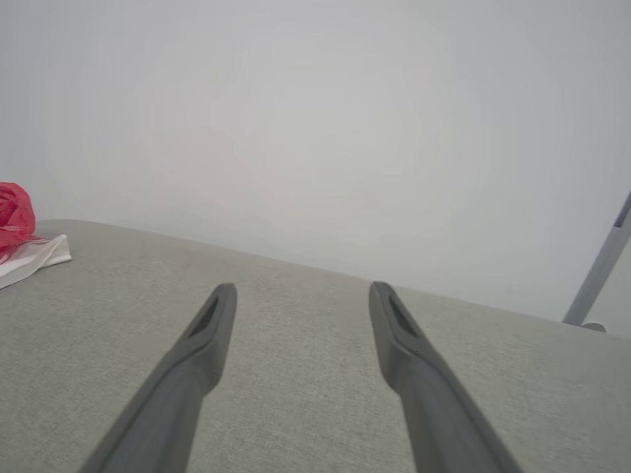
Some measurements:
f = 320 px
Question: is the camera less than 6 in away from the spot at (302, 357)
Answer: no

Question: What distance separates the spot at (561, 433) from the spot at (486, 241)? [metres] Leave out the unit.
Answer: 0.339

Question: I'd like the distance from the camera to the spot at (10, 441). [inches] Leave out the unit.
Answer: 8.1

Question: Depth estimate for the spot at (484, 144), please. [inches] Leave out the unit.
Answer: 19.6

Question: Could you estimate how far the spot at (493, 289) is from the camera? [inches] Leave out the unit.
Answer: 23.2

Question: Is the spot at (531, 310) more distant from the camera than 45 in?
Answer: no

